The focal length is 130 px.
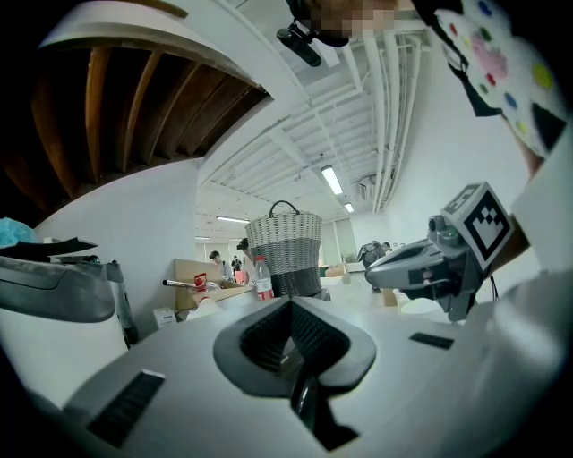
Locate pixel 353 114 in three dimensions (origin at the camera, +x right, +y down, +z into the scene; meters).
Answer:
(0.861, -1.461, 1.289)

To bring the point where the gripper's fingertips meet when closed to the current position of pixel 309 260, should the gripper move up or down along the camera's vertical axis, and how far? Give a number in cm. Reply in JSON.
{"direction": "down", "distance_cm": 10.7}

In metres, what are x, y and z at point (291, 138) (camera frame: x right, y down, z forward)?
(0.086, -1.296, 1.707)

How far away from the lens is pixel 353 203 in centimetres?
431.0

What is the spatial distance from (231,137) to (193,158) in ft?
2.145

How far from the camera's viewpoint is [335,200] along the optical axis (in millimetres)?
3825

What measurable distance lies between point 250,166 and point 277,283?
2217 mm

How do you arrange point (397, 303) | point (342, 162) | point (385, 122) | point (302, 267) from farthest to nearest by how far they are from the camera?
point (342, 162) → point (397, 303) → point (385, 122) → point (302, 267)

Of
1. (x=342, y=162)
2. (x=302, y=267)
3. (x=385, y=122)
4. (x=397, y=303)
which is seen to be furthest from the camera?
(x=342, y=162)

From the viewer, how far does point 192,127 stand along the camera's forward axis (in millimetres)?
1032

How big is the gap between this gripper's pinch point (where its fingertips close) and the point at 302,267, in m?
0.539

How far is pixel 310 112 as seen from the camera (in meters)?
1.033

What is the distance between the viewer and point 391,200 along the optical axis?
3327mm

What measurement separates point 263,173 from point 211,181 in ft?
3.518

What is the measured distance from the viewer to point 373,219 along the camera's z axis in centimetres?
436.9

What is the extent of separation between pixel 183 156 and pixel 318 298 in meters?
2.054

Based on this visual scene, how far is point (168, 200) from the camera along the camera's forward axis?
1.226 metres

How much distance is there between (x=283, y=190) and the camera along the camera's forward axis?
3299 millimetres

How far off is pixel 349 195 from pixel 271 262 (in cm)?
397.9

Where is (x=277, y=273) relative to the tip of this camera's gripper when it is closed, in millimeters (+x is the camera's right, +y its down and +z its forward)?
(-47, 156, 500)

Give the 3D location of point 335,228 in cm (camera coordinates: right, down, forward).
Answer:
(200.0, -0.3, 519.9)

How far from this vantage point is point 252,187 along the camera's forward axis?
9.808 ft

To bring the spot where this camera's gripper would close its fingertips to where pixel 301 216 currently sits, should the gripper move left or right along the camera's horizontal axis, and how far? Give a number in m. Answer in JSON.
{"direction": "right", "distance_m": 0.067}

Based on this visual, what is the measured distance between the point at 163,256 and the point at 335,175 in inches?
104.60

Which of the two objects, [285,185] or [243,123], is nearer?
[243,123]

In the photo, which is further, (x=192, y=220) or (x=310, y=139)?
(x=310, y=139)

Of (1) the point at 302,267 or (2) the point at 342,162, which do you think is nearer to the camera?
(1) the point at 302,267
